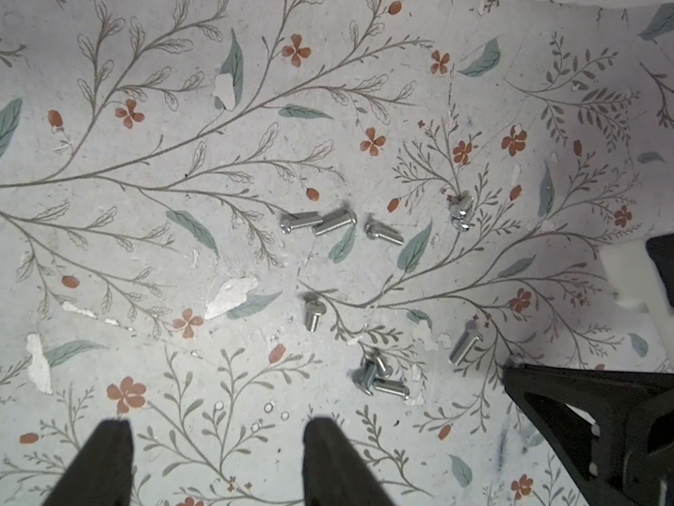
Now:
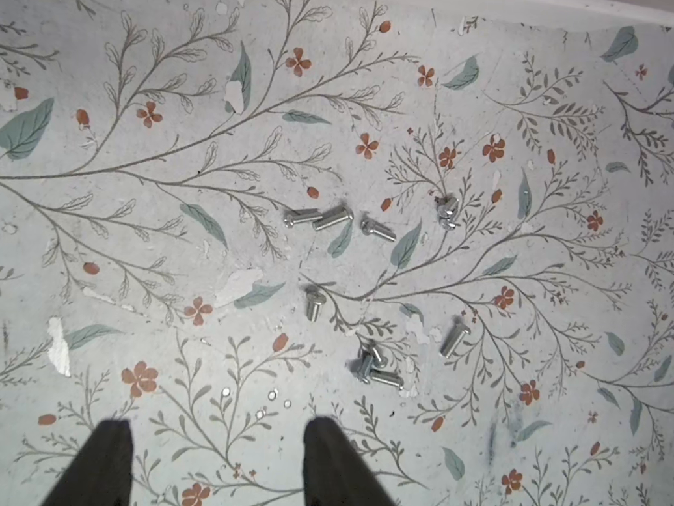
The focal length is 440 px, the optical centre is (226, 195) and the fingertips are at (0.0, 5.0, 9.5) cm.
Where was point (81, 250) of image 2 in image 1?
[59, 263]
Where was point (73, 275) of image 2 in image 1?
[51, 290]
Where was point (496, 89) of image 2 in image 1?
[519, 75]
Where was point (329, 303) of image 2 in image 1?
[330, 311]
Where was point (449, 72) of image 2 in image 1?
[466, 57]
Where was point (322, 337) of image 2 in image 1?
[322, 347]
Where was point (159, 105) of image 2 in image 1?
[141, 103]
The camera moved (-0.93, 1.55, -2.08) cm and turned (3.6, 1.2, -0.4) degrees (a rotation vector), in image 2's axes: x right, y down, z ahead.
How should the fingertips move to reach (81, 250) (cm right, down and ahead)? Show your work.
Match in image 1: (59, 263)
Lens distortion: small
With the camera's turn undone = (59, 263) rotated by (-3.6, -1.2, 0.4) degrees = (46, 291)
Disparity in y = 291 - 250 = 41 px
Pixels from centre = 291 - 195 = 96 px
Depth = (focal length * move down - pixels from centre * move ahead) / disparity = (440 * 1.55 - 96 * (-2.08)) / 41 = (682 - (-199.68)) / 41 = 881.68 / 41 = 21.5 cm
Right of the camera ~ -7.0 cm
Down from the camera ~ 2.5 cm
Offset = (right, down, depth) - fingertips = (-7.0, 2.5, 21.5) - (0.0, 5.0, 9.5) = (-7.0, -2.5, 12.0) cm
Between the fingers? no
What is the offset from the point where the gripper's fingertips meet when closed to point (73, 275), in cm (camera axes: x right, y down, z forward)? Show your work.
Match in image 1: (51, 290)
Lens distortion: small
With the camera's turn undone = (51, 290) rotated by (-3.6, -1.2, 0.4) degrees = (37, 319)
Disparity in y = 319 - 275 = 44 px
Pixels from centre = 319 - 195 = 124 px
Depth = (focal length * move down - pixels from centre * move ahead) / disparity = (440 * 1.55 - 124 * (-2.08)) / 44 = (682 - (-257.92)) / 44 = 939.92 / 44 = 21.4 cm
Right of the camera ~ -7.4 cm
Down from the camera ~ 3.7 cm
Offset = (right, down, depth) - fingertips = (-7.4, 3.7, 21.4) - (0.0, 5.0, 9.5) = (-7.4, -1.3, 11.9) cm
Between the fingers? no
